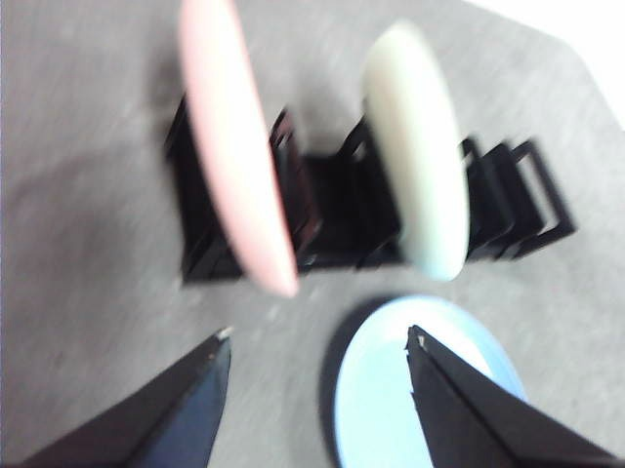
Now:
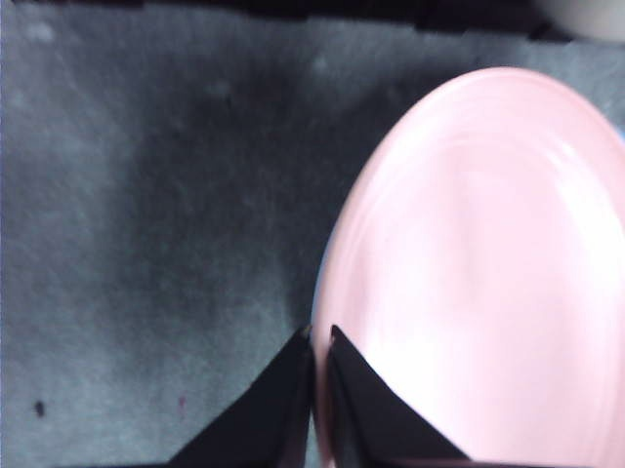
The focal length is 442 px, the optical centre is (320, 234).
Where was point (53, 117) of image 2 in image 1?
[204, 338]
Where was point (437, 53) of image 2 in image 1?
[366, 280]
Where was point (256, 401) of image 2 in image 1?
on the gripper
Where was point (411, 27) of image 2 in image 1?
[352, 270]
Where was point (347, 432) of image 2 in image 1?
on the gripper
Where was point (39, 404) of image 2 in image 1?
out of view
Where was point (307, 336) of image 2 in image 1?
on the gripper
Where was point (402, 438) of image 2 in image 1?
on the gripper
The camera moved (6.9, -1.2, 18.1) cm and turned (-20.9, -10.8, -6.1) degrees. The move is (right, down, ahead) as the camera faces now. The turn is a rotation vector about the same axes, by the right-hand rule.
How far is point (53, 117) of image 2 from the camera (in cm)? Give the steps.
Match in image 1: (204, 338)
Lens distortion: small
Corrected for the turn = (204, 338) rotated by (20.9, 10.8, 6.1) degrees = (290, 166)
Disparity in x = 290 − 53 = 237 px
Pixels from centre = 290 − 320 = -30 px
Depth = (focal length × move right − pixels from centre × move ahead) ÷ disparity = (442 × 6.9 − (-30) × 18.1) ÷ 237 = (3049.8 − (-543)) ÷ 237 = 3592.8 ÷ 237 = 15.2 cm
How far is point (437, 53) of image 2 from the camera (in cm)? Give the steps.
Match in image 1: (366, 280)
Lens distortion: small
Corrected for the turn = (366, 280) rotated by (20.9, 10.8, 6.1) degrees = (460, 124)
Disparity in y = 124 − 53 = 71 px
Pixels from centre = 124 − 234 = -110 px
Depth = (focal length × move down − pixels from centre × move ahead) ÷ disparity = (442 × (-1.2) − (-110) × 18.1) ÷ 71 = (-530.4 − (-1991)) ÷ 71 = 1460.6 ÷ 71 = 20.6 cm
